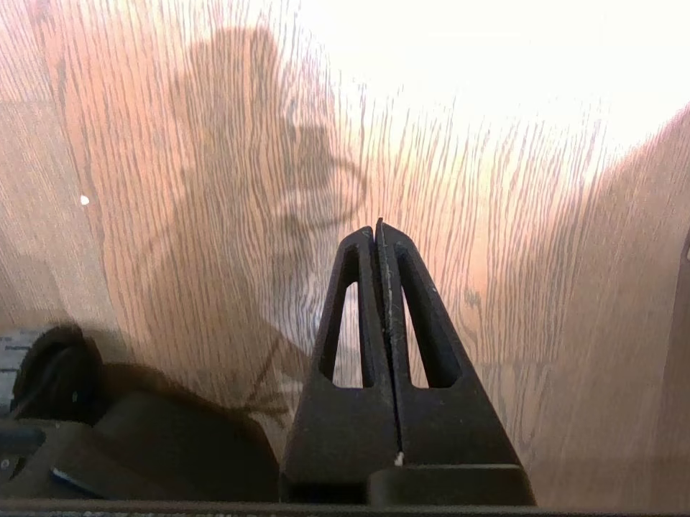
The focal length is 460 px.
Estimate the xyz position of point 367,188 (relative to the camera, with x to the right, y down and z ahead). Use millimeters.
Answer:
(20, -71, 465)

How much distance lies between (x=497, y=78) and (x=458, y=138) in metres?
0.062

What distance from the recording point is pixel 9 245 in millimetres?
478

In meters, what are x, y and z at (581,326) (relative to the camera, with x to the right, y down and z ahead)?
(0.275, 0.079, 0.544)

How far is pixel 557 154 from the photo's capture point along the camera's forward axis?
1.509ft

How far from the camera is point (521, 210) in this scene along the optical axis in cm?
48.4

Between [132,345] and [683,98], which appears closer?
[683,98]

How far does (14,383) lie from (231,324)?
0.690 feet

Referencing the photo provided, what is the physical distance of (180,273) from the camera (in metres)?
0.497

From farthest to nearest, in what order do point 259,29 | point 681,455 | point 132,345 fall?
point 681,455, point 132,345, point 259,29

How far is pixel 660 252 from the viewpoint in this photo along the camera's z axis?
0.505 metres

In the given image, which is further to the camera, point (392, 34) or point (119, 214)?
point (119, 214)

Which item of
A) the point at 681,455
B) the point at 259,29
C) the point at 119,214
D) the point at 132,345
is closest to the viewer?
the point at 259,29

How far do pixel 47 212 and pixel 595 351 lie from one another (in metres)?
0.636

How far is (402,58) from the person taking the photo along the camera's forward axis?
16.42 inches

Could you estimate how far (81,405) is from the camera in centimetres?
49.3

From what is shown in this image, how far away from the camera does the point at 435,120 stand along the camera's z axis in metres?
0.442

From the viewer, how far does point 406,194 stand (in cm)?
47.0

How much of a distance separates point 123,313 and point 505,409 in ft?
1.568

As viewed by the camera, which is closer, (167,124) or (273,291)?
(167,124)

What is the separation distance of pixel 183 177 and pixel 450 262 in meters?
0.292

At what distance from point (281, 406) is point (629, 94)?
0.509m

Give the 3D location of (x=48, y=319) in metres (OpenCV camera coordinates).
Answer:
(-0.343, 0.070, 0.517)
